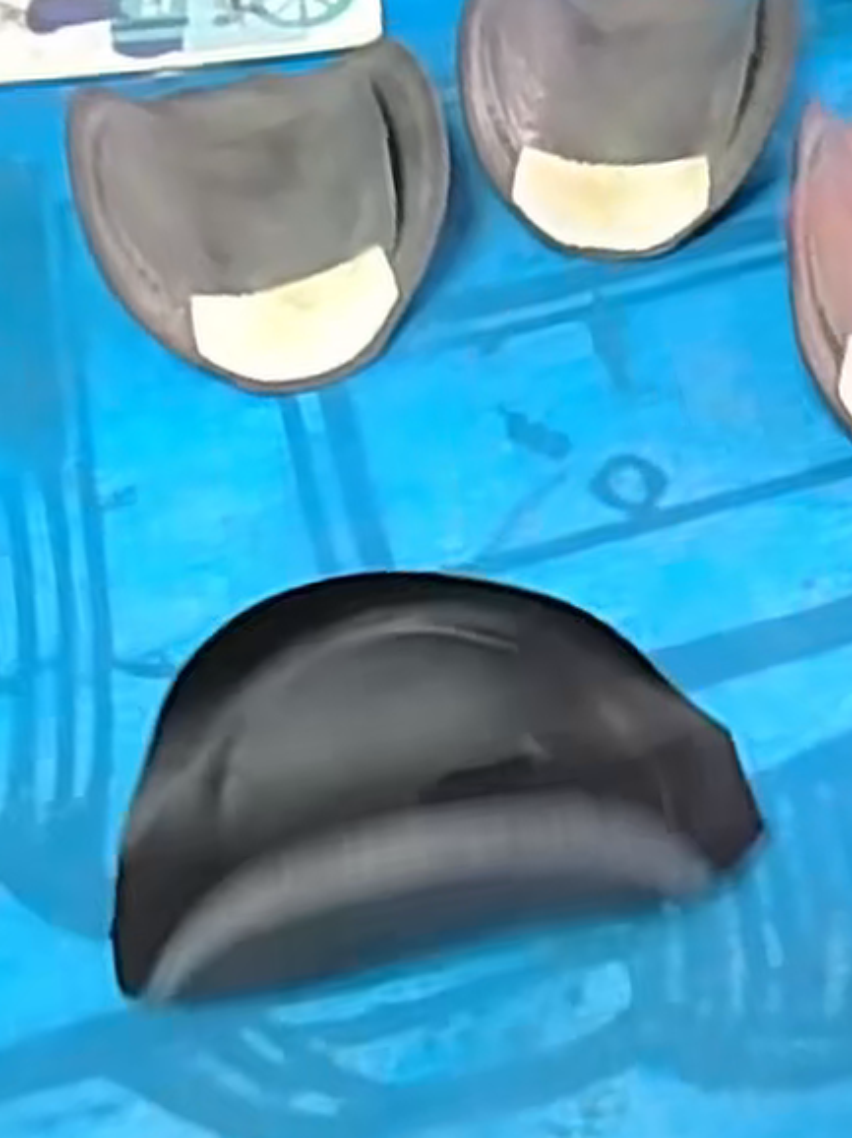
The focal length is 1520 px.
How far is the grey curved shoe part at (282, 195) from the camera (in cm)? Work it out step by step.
Opposite edges: (70, 185), (451, 185)
Real span ~ 12.3 cm
Apparent span = 451 - 70 = 381 px
Depth = focal length * real span / apparent span = 1520 * 12.3 / 381 = 49.1 cm
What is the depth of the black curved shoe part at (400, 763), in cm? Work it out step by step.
Opposite edges: (112, 906), (741, 758)
Real span ~ 15.3 cm
Apparent span = sqrt((741 - 112)**2 + (906 - 758)**2) = 646 px
Depth = focal length * real span / apparent span = 1520 * 15.3 / 646 = 36.0 cm
